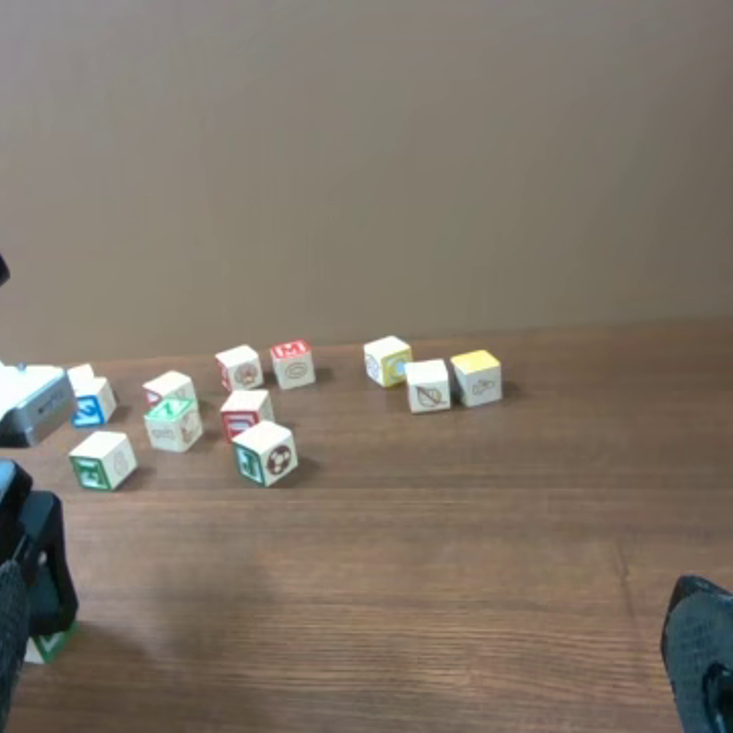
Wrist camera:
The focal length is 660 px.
- To get my fingers lined up with the red-faced cube at (245,408), which way and how far do I move sideways? In mm, please.
- left by 77 mm
- how far forward must the claw go to be level with the red-faced cube at (245,408)
In mm, please.
- 359 mm
- What is the current distance between the fingertips and the pale wooden cube at (263,444)? In mm, please.
- 352 mm
